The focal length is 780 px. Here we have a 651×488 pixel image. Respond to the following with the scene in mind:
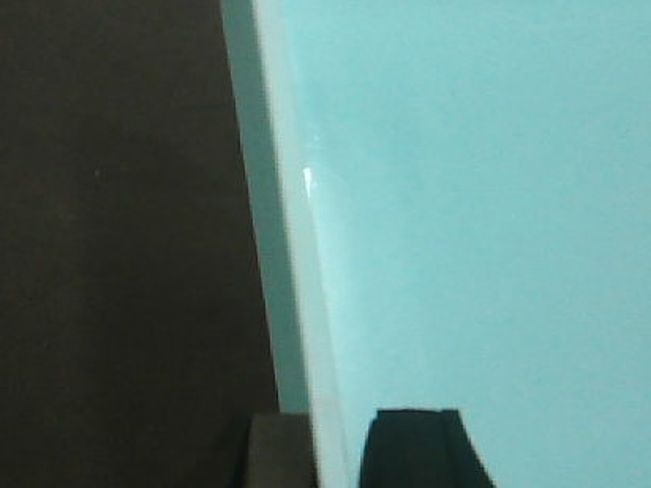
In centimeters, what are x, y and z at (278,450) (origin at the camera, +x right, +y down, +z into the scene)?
(-0.6, 2.6, 10.0)

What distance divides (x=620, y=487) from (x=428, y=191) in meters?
0.094

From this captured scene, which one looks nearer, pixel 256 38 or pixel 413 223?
pixel 256 38

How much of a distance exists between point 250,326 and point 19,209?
173 mm

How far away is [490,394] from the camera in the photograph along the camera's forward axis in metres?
0.209

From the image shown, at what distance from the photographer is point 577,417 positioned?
212 millimetres

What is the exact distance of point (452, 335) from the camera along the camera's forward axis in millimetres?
210

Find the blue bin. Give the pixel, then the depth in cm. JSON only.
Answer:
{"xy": [585, 289], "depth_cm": 22.1}

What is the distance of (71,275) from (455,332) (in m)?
0.351

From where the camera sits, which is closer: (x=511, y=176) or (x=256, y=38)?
(x=256, y=38)

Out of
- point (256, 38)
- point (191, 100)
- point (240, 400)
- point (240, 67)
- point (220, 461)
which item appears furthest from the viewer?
point (191, 100)

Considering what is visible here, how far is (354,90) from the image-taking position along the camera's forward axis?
219 millimetres

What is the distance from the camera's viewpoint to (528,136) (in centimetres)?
22.8

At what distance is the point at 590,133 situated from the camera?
23.2 cm

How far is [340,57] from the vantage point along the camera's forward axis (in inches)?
8.70

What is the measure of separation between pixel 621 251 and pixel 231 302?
0.321m

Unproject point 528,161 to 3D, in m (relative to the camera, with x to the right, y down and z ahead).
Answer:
(0.059, -0.024, 0.227)

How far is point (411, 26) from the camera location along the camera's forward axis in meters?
0.225
